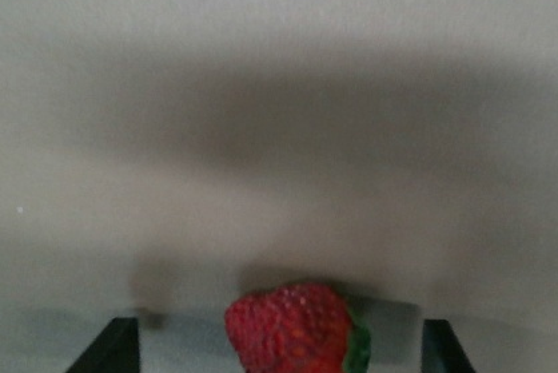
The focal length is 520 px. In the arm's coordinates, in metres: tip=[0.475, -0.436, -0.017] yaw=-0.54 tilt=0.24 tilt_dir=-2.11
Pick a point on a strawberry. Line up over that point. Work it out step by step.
Strawberry: at (297, 336)
Where the gripper would land: (281, 334)
Gap right in the picture ≈ 0.007 m
Gap up in the picture ≈ 0.023 m
Picture right, in the arm's axes = (cos(yaw), sin(yaw)) = (cos(-0.54), sin(-0.54)) = (0.858, -0.514)
Picture up, in the arm's axes = (-sin(yaw), cos(yaw)) = (0.514, 0.858)
Move = gap right × picture right + gap up × picture up = 0.007 × (0.858, -0.514) + 0.023 × (0.514, 0.858) = (0.018, 0.016) m
Goal = tip + move = (0.475, -0.436) + (0.018, 0.016) = (0.493, -0.420) m
Distance to move = √(0.018² + 0.016²) = 0.024 m
Lined up before moving (within 0.02 m)? 0.024 ≥ 0.02, so no
